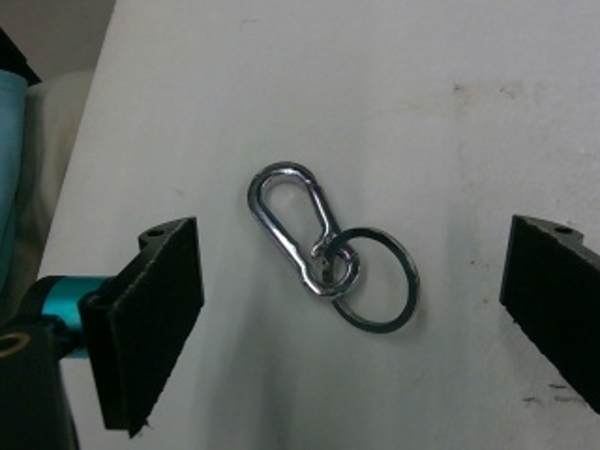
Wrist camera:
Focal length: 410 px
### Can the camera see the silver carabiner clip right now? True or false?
True.

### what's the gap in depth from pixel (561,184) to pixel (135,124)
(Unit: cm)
About 2.7 cm.

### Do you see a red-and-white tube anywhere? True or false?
False.

